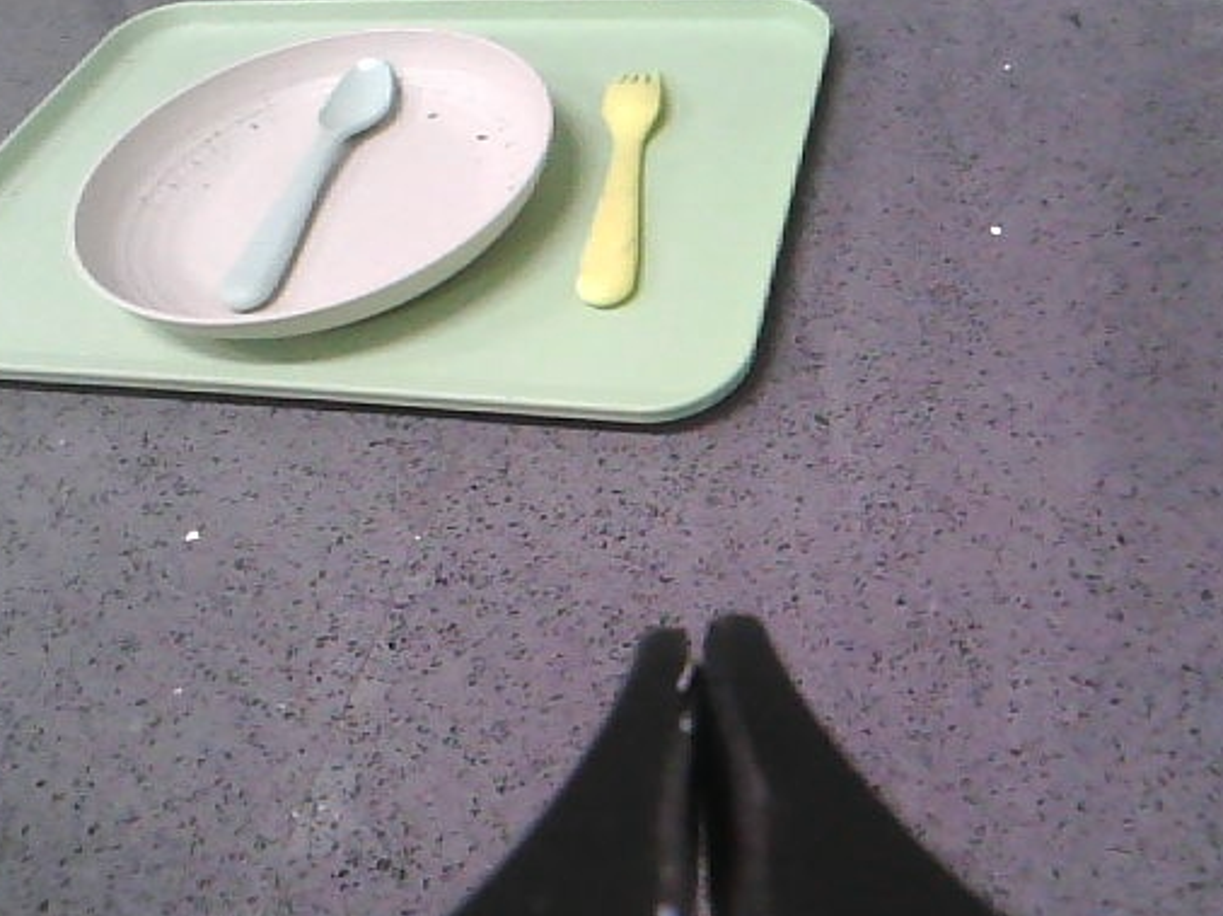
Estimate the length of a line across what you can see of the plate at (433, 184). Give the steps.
True span ≈ 19.3 cm
Opposite edges: (76, 257), (553, 114)
Apparent span = √((553 - 76)² + (257 - 114)²) = 498 px
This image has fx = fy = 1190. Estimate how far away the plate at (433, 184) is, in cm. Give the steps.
Distance = focal length × true span / apparent span = 1190 × 19.3 / 498 = 46.1 cm
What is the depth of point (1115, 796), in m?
0.296
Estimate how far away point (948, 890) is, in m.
0.070
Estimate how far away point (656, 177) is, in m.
0.494
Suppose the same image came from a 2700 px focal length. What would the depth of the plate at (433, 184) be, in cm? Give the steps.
Distance = focal length × true span / apparent span = 2700 × 19.3 / 498 = 104.6 cm
